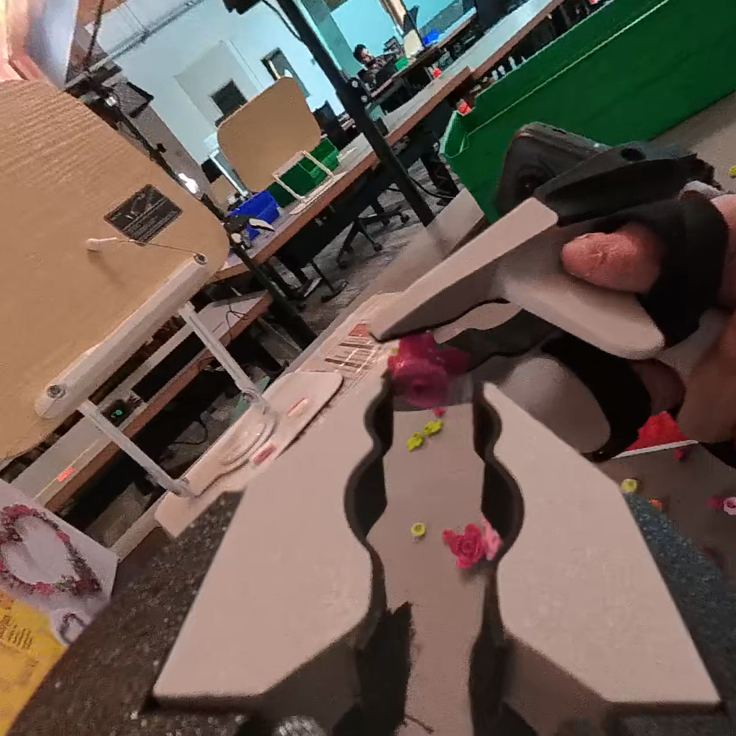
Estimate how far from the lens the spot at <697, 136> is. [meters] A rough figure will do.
0.49 meters
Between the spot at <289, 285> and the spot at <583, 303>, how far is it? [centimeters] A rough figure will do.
511 centimeters
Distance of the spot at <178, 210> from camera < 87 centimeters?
Yes
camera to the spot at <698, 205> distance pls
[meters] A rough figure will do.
0.15 meters
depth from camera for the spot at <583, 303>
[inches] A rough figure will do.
6 inches
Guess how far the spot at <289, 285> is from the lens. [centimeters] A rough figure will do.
517 centimeters
